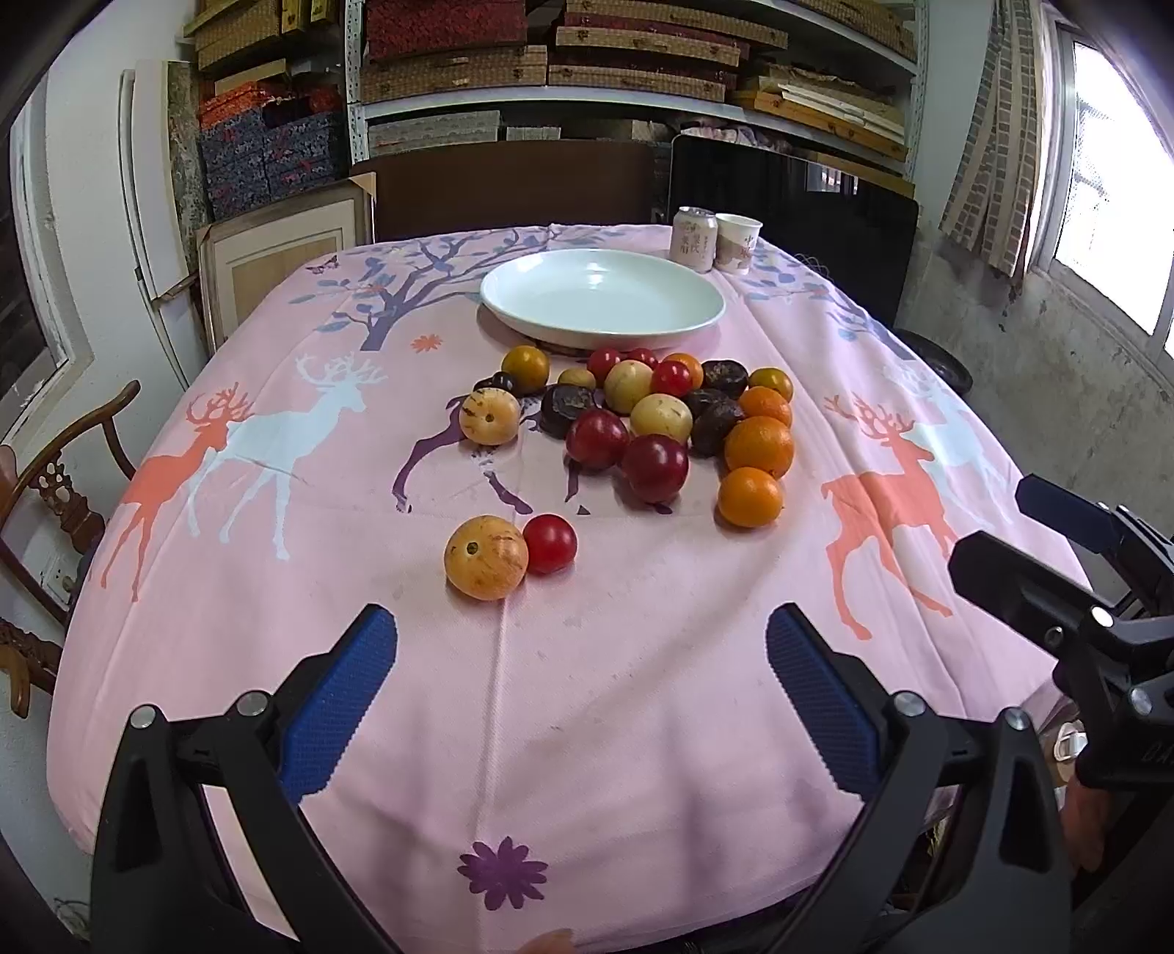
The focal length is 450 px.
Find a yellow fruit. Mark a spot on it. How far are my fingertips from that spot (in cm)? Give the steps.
Where the fingertips would meet: at (579, 601), depth ≈ 13.1 cm
Yellow fruit: at (486, 556), depth ≈ 21.0 cm
Forward = object depth - fingertip depth = 21.0 - 13.1 = 7.9 cm
Right of the fingertips ≈ -4.4 cm
Down from the fingertips ≈ 0.0 cm
Total distance = √(forward² + right² + down²) = √(7.9² + (-4.4)² + 0.0²) = 9.0 cm
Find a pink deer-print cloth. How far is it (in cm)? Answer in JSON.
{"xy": [588, 734], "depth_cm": 17.6}
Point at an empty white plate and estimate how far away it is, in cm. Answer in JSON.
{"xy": [514, 294], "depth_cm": 46.8}
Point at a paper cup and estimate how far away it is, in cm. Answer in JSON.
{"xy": [738, 243], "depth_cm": 56.0}
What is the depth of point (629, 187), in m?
1.131
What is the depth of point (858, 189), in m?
1.043
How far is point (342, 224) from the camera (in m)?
1.019
